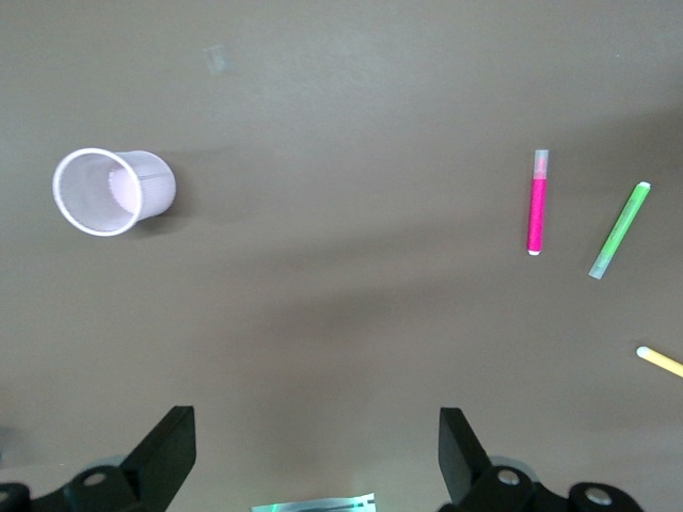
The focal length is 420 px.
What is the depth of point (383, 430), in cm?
61.1
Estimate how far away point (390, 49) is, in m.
0.474
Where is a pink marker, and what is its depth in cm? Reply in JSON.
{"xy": [535, 244], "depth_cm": 52.8}
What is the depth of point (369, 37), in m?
0.471
